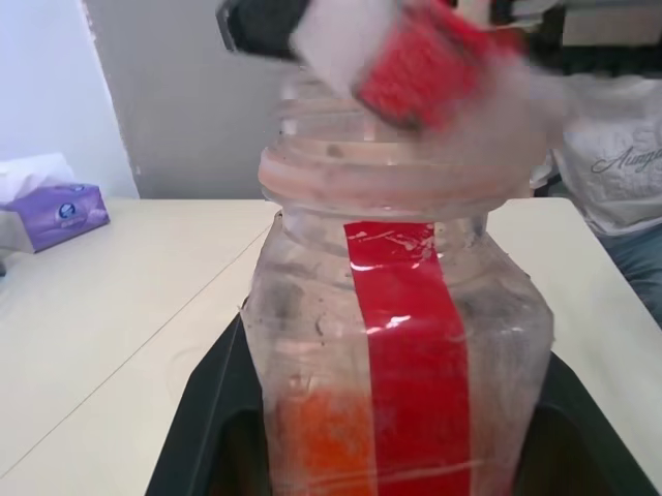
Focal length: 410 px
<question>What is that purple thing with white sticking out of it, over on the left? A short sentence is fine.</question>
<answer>It looks like a soft pack of tissues.</answer>
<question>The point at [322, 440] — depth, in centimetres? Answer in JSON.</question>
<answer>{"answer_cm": 6.0}</answer>
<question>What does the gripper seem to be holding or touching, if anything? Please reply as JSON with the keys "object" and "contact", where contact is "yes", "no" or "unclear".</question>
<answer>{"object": "clear plastic container with a red stripe", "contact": "unclear"}</answer>
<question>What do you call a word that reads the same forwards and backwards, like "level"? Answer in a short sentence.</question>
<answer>It is called a palindrome.</answer>
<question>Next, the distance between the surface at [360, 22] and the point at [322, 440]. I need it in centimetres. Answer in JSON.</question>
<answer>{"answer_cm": 6.7}</answer>
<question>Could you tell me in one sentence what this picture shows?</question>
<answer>A clear plastic container with a red stripe fills the foreground over a pale tabletop, with a purple packet to the left and part of a person in a printed top to the right.</answer>
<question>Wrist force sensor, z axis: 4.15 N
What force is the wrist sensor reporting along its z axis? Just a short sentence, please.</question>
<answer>The wrist sensor reports 4.15 N along its z axis.</answer>
